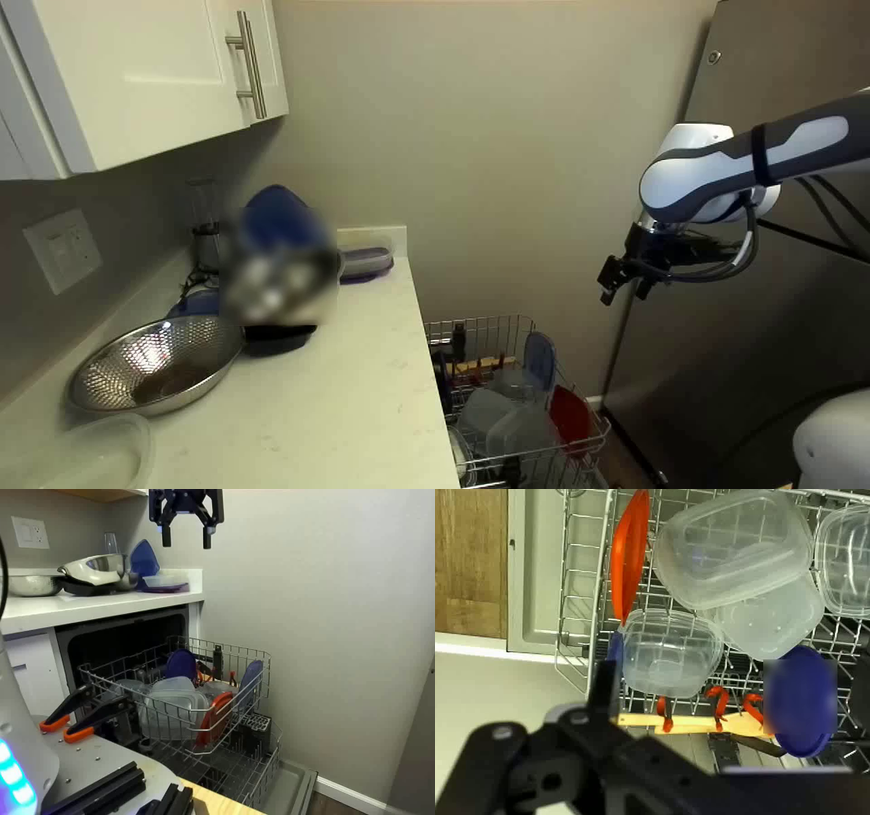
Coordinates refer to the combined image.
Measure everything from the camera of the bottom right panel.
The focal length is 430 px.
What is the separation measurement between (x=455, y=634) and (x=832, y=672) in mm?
1042

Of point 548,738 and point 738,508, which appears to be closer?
point 548,738

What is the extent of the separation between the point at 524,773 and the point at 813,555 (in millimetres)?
586

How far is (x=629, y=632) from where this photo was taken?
66.4 centimetres

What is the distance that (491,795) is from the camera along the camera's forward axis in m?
0.088

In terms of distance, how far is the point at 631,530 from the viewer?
526 millimetres

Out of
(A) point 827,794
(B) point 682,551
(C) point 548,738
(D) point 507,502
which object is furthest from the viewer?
(D) point 507,502

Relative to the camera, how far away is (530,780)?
113 mm

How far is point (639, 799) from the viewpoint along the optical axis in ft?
0.295

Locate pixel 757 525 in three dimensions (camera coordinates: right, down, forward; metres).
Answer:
(0.140, -0.171, 0.574)

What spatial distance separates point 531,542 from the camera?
1.010m

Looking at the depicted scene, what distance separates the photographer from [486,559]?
3.811 ft

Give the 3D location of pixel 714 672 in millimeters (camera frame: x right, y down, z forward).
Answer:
(111, 37, 774)

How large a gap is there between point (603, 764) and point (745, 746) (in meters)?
0.775

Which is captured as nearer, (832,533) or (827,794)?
(827,794)

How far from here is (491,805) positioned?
8.6cm

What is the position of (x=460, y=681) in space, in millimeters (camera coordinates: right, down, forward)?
(-494, 75, 1123)

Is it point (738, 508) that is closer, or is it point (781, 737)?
point (738, 508)

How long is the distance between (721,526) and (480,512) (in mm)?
763

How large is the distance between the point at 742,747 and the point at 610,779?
794mm

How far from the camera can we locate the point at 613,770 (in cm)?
9.3

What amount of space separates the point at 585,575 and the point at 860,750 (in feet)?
2.303

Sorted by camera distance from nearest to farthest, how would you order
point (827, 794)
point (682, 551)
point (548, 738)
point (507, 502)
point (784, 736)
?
point (827, 794) < point (548, 738) < point (682, 551) < point (784, 736) < point (507, 502)
